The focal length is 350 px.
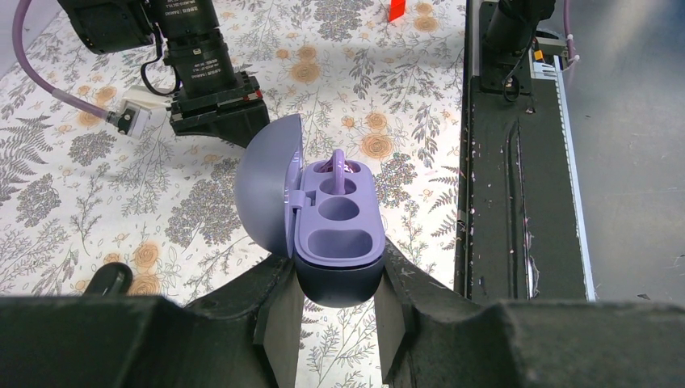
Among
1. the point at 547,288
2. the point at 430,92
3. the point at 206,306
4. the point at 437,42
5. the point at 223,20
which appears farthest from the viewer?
the point at 223,20

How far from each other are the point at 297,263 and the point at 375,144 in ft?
1.227

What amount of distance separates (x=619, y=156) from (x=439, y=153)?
22.9 centimetres

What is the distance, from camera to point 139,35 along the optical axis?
324 millimetres

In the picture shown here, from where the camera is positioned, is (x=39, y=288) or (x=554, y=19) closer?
(x=39, y=288)

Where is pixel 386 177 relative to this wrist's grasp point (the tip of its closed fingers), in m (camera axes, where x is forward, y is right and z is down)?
(0.289, 0.055, -0.044)

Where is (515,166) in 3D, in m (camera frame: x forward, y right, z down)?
(0.438, 0.217, -0.040)

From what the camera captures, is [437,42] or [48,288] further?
[437,42]

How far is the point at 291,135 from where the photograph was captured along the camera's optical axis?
0.116m

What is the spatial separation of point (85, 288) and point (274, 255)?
1.272 feet

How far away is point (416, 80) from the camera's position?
0.512m

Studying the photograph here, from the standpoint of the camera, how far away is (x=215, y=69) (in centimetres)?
35.6

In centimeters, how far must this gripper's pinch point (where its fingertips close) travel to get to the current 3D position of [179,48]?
29.7

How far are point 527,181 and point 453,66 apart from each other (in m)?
0.213

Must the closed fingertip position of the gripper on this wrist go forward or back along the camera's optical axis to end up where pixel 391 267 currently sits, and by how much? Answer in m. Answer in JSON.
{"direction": "back", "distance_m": 0.048}

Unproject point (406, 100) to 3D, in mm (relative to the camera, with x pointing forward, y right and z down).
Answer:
(495, 89, -138)

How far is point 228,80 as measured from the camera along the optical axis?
14.50 inches

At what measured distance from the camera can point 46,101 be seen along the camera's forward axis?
513mm

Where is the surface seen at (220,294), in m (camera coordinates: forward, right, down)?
(0.080, -0.029, 0.023)

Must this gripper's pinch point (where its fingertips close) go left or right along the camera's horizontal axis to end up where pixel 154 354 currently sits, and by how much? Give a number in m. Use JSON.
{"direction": "left", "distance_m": 0.017}

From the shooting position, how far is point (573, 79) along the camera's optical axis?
1.648 feet

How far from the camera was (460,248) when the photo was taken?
0.392 m

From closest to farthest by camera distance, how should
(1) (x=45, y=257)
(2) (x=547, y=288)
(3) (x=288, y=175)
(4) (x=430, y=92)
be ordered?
(3) (x=288, y=175) < (2) (x=547, y=288) < (1) (x=45, y=257) < (4) (x=430, y=92)

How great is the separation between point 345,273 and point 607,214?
436 mm

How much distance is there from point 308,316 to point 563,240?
297mm

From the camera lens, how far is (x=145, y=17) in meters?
0.322

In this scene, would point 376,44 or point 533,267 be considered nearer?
point 533,267
